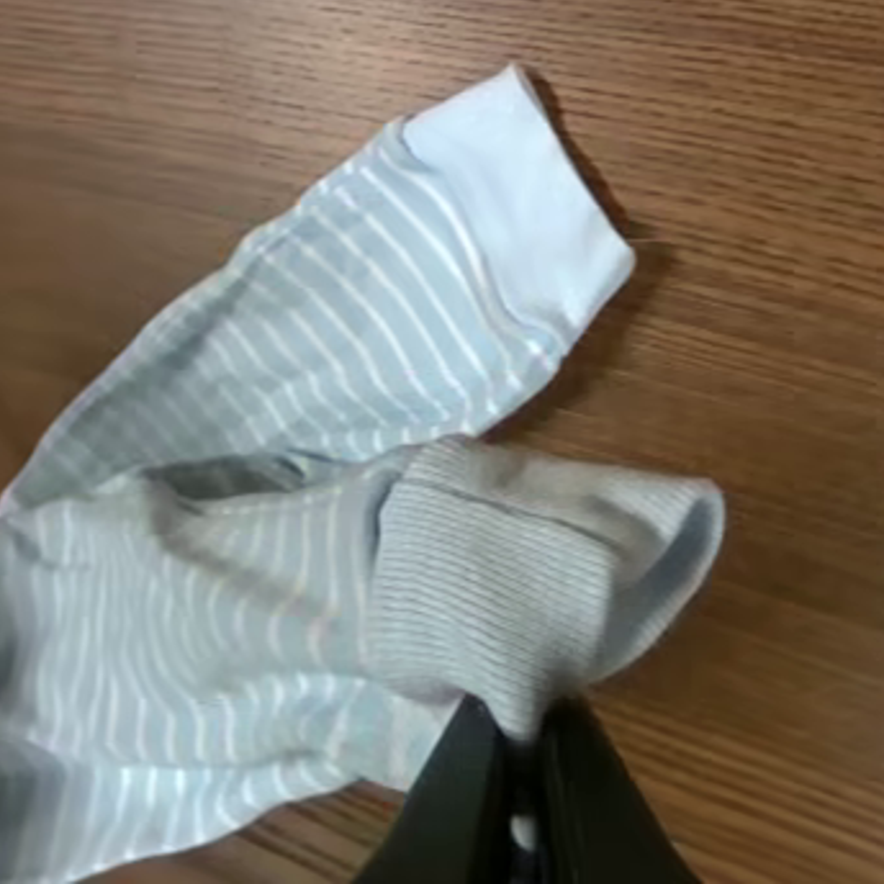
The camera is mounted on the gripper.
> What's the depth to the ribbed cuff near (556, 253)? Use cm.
21.2
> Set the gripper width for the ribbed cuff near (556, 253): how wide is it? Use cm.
3.0
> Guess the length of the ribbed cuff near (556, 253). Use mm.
66
